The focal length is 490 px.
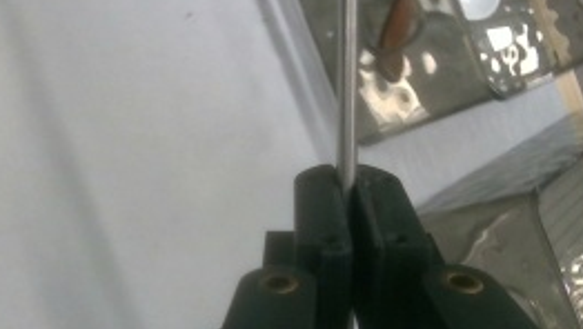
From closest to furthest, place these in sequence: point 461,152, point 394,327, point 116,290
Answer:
point 394,327 < point 116,290 < point 461,152

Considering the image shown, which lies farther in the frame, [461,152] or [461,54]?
[461,152]

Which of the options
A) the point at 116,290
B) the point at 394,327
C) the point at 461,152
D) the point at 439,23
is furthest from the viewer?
the point at 461,152

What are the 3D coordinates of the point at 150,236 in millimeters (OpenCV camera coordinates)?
(-49, 25, 168)

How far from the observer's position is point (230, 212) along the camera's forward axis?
0.618 feet

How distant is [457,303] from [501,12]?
33.9cm

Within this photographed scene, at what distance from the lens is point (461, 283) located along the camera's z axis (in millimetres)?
72

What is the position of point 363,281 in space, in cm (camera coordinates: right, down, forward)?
(1.2, 1.9, 8.0)

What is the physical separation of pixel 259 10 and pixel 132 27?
2.43 inches

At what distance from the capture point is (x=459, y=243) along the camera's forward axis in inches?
7.91

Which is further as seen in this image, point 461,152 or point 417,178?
point 461,152

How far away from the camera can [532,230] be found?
17.5cm

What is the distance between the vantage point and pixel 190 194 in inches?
7.10

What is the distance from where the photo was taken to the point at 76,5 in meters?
0.17

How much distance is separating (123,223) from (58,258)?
23 millimetres

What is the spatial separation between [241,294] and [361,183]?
37 mm

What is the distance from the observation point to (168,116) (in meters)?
0.18

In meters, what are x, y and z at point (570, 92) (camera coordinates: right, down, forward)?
(0.229, -0.059, 0.392)

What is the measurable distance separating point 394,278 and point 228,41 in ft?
0.51

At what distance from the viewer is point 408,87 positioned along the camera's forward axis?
19.8 cm

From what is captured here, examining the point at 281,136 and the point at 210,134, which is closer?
the point at 210,134

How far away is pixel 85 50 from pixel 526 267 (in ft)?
0.59

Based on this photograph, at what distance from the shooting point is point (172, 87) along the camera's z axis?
7.31 inches
